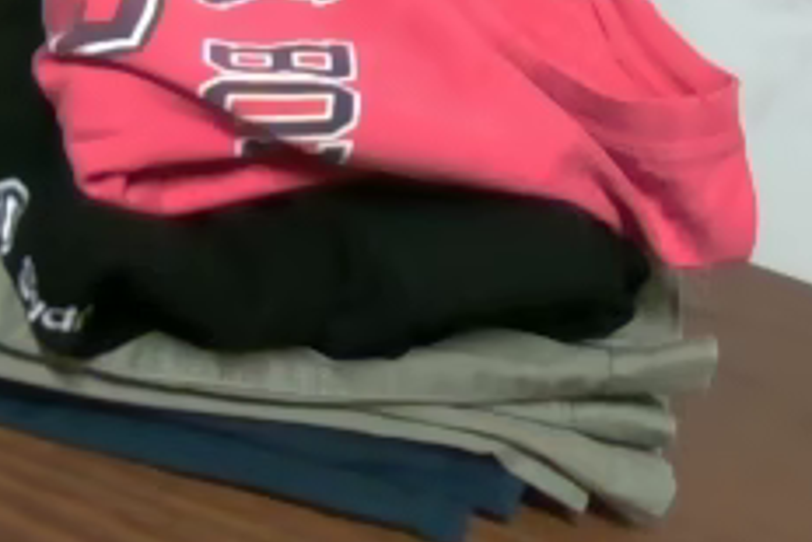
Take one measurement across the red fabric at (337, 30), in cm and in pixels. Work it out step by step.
Actual span ≈ 21.4 cm
Opposite edges: (46, 1), (715, 68)
Span in pixels = √((715 − 46)² + (68 − 1)²) = 672 px
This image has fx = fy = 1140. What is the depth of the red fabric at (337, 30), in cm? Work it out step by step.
Distance from the camera = focal length × actual span / span in pixels = 1140 × 21.4 / 672 = 36.3 cm
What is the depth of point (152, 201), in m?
0.326
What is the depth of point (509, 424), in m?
0.369
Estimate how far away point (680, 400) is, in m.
0.479
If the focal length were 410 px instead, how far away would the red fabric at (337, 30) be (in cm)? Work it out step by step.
Distance from the camera = focal length × actual span / span in pixels = 410 × 21.4 / 672 = 13.1 cm
